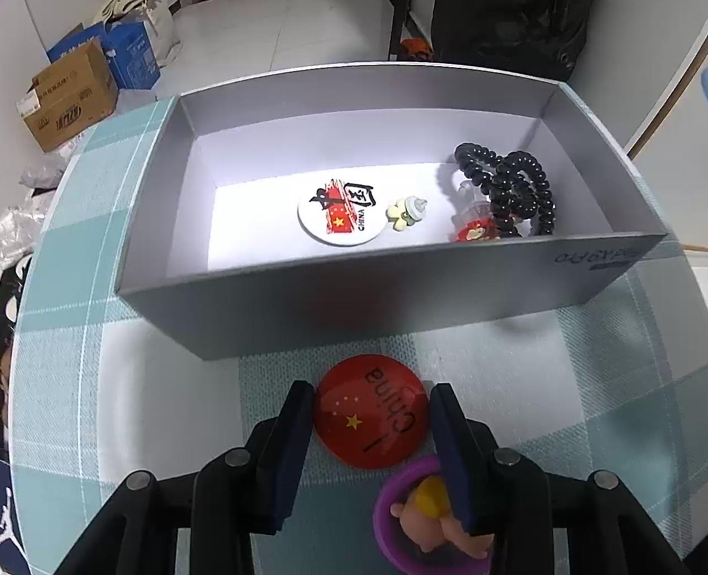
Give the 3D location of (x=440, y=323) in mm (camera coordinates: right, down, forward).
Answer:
(33, 14, 129)

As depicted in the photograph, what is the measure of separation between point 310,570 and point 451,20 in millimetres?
602

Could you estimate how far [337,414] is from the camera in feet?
0.354

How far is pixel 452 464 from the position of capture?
79 mm

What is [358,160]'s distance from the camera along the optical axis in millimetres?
167

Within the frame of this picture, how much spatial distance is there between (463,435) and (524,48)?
1.501 feet

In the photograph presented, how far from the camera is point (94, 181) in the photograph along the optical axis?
0.572ft

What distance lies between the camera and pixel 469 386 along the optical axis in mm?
124

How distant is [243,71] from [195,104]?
111.2 cm

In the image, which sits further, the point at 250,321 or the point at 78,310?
the point at 78,310

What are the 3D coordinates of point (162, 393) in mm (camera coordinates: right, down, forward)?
(-79, 42, 120)

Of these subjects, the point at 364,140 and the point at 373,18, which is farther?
the point at 373,18

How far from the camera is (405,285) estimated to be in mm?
94

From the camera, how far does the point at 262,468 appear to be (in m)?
0.073

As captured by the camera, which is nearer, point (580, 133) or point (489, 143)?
point (580, 133)

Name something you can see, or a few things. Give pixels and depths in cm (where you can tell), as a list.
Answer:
- white round badge (343, 211): 15.3 cm
- red charm (474, 230)
- small pale charm (406, 211): 15.6 cm
- open grey box (370, 286): 9.1 cm

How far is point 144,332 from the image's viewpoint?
0.432 feet

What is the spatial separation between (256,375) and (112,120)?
0.252 m
